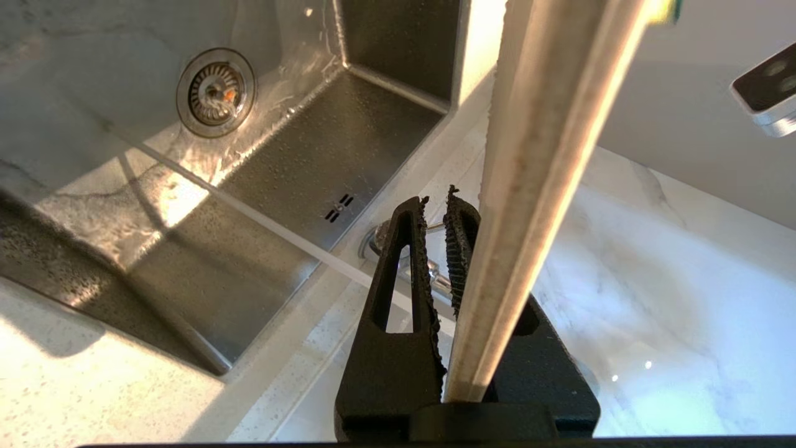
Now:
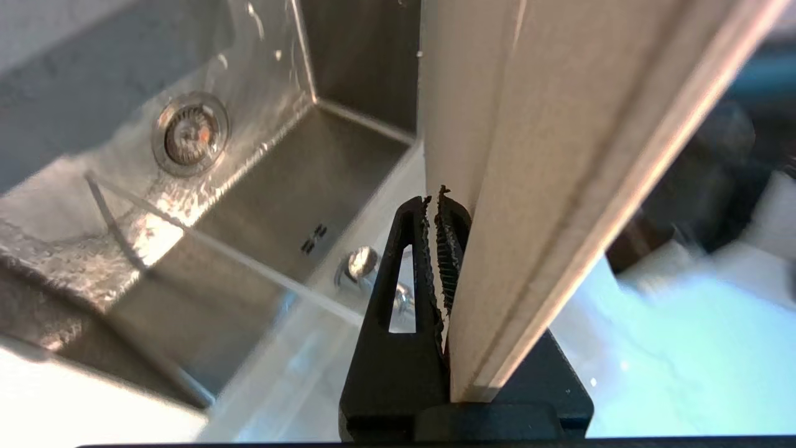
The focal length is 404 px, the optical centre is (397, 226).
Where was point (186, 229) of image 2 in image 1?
[211, 191]
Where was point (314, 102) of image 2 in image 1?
[345, 67]
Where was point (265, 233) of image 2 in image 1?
[289, 199]
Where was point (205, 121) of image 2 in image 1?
[231, 80]
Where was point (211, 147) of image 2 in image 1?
[237, 108]
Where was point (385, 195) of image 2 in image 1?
[414, 167]
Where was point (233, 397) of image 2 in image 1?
[250, 365]
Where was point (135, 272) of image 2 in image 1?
[157, 232]
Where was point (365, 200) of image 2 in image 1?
[393, 171]
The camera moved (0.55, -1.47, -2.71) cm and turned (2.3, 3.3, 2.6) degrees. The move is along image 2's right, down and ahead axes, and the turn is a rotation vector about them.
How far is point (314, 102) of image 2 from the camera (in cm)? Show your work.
Match in image 1: (345, 67)
Lens distortion: small
Corrected for the turn = (345, 67) rotated by (-2.3, -3.3, -2.6) degrees = (315, 87)
Shift in y = 87 - 102 = -15 px
Pixels from centre = 87 - 226 = -139 px
Depth = (focal length * move down - pixels from centre * move ahead) / shift = (404 * (-1.47) - (-139) * (-2.71)) / (-15) = (-593.88 - 376.69) / (-15) = -970.57 / (-15) = 64.7 cm
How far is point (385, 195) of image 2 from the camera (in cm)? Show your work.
Match in image 1: (414, 167)
Lens distortion: small
Corrected for the turn = (414, 167) rotated by (-2.3, -3.3, -2.6) degrees = (388, 183)
Shift in y = 183 - 195 = -12 px
Pixels from centre = 183 - 226 = -43 px
Depth = (focal length * move down - pixels from centre * move ahead) / shift = (404 * (-1.47) - (-43) * (-2.71)) / (-12) = (-593.88 - 116.53) / (-12) = -710.41 / (-12) = 59.2 cm
